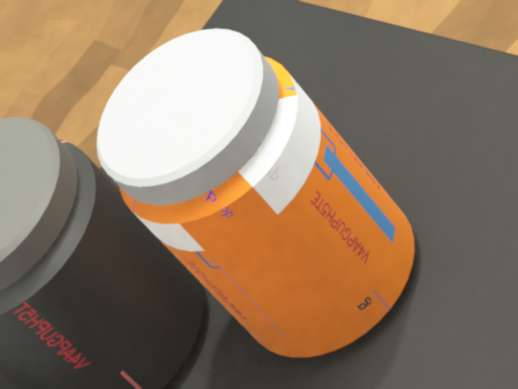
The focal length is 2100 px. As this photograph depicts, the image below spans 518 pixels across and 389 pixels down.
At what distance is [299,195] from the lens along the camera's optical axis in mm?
706

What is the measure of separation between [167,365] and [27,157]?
97 millimetres

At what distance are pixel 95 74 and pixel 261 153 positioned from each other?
1850 mm

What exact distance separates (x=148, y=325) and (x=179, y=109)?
0.341 ft

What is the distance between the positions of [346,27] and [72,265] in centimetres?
18.4

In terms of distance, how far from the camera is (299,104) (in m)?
0.708

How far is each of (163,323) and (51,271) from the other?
2.30 inches

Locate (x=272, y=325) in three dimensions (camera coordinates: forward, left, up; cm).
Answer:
(74.5, -0.5, -4.6)

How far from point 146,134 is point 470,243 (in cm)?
13.1

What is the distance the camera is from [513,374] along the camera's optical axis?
712mm

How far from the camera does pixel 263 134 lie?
2.273 ft

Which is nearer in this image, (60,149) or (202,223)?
(202,223)

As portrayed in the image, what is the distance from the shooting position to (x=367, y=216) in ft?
2.410

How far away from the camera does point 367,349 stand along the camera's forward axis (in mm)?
753

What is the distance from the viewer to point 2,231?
73.5 centimetres

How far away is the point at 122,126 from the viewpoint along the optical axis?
71.5 cm

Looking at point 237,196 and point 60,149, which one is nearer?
point 237,196

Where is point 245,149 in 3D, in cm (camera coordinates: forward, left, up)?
(68.9, 0.4, 1.5)

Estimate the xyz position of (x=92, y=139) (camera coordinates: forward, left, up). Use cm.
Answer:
(245.9, 19.5, 6.4)

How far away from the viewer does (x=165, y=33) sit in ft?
8.219
